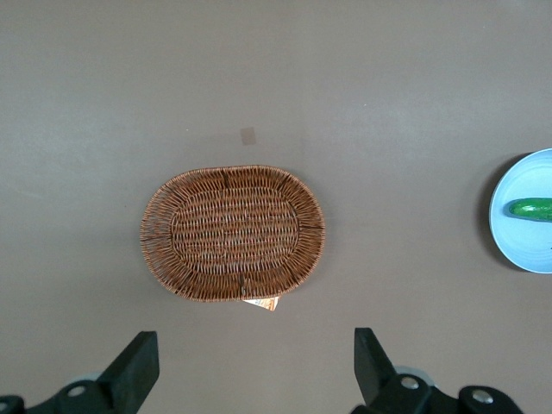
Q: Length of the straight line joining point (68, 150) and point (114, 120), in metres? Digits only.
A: 0.094
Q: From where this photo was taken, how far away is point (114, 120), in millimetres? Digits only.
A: 559
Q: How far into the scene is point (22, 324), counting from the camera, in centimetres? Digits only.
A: 59.4
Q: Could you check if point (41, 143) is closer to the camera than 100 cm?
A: Yes.
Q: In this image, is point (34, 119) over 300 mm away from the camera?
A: Yes.
